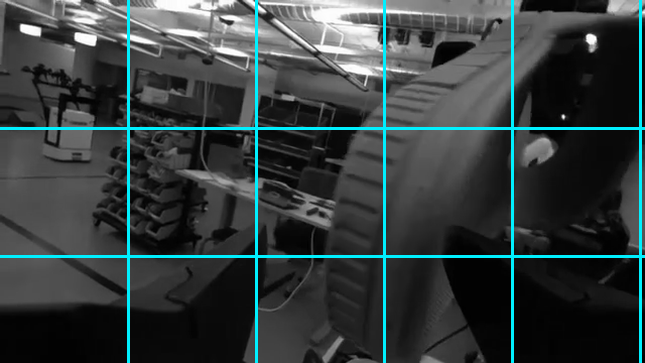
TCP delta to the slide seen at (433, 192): Right: 21 mm, up: 22 mm and back: 11 mm.
